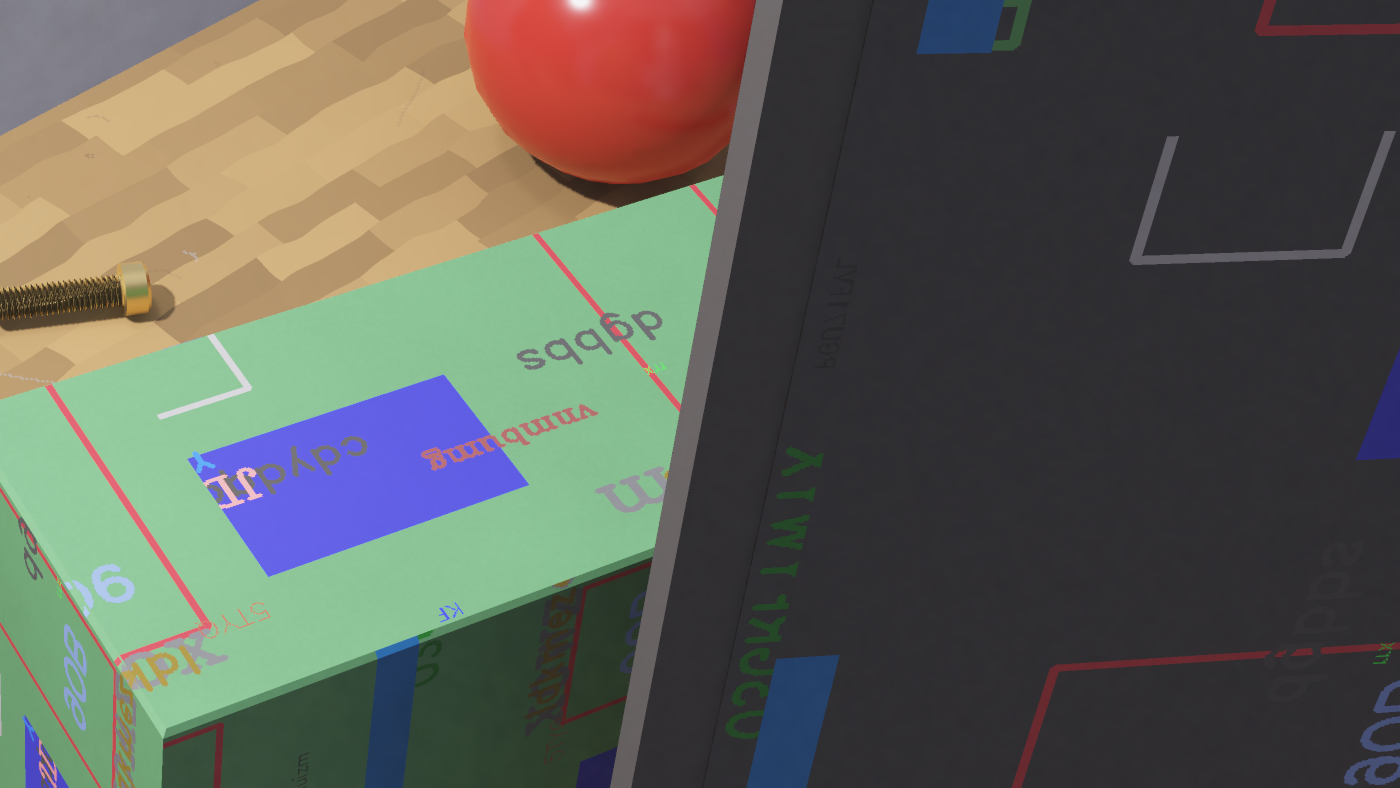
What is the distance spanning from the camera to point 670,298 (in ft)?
1.577

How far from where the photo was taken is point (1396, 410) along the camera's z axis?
1.217ft

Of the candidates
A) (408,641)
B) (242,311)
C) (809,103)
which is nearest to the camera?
(809,103)

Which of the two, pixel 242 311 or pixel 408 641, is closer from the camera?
pixel 408 641

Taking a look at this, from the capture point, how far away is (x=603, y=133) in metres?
0.780

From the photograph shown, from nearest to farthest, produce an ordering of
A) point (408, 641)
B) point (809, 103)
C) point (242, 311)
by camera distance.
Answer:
1. point (809, 103)
2. point (408, 641)
3. point (242, 311)

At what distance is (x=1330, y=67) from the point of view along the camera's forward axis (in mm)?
331

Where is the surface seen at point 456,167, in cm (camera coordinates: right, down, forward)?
(-6.2, -5.7, 81.5)

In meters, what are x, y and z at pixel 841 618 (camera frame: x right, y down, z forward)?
(0.017, 0.026, 0.377)

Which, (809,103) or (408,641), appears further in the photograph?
(408,641)

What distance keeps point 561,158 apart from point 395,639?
0.378m

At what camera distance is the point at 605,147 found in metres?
0.783

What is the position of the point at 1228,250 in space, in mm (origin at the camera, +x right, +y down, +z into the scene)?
(57, -15, 347)

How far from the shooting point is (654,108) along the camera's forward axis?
775mm

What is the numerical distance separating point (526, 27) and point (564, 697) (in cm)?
34.6

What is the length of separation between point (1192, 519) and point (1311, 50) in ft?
0.230

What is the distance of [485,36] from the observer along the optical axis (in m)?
0.786

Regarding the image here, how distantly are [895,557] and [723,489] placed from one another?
0.083 feet

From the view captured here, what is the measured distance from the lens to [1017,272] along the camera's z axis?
13.49 inches

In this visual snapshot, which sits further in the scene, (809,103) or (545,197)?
(545,197)

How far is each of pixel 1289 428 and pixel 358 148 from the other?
476 mm

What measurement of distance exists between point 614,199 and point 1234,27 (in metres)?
0.497

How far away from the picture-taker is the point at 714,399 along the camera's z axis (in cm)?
34.8
